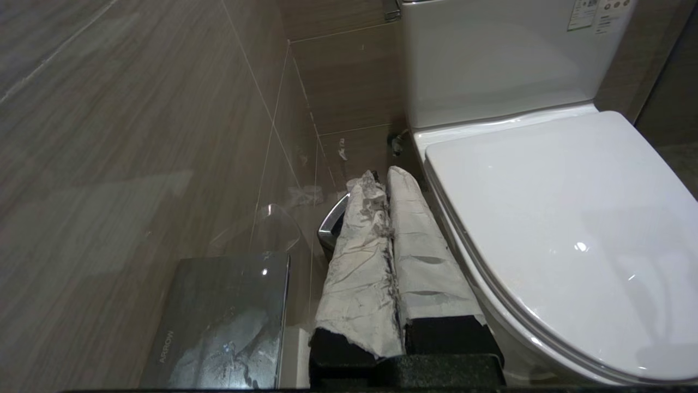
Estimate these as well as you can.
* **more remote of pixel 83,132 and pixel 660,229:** pixel 660,229
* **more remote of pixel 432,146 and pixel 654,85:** pixel 654,85
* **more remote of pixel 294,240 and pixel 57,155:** pixel 294,240
